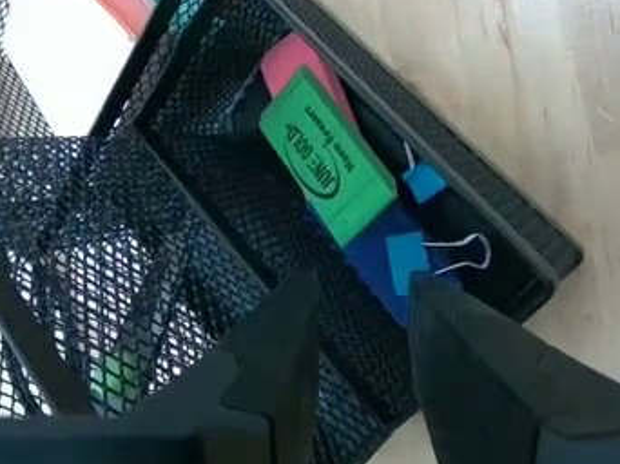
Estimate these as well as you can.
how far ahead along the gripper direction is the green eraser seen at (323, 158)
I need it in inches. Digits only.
1.7
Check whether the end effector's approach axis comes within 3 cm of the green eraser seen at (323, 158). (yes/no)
yes
